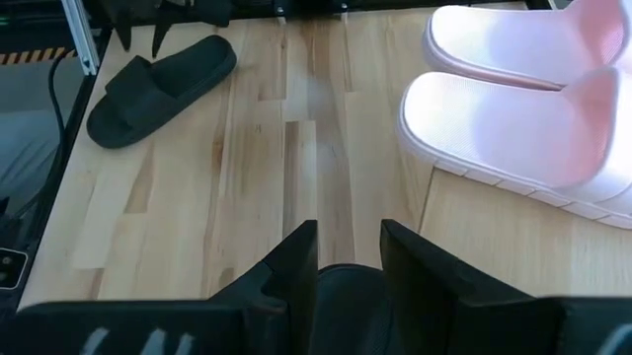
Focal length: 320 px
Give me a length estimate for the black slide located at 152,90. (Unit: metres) 0.237 metres
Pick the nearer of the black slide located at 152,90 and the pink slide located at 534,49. the pink slide
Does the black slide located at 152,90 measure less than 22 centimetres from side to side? yep
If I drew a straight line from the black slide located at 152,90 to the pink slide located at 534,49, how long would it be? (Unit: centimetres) 44.2 centimetres
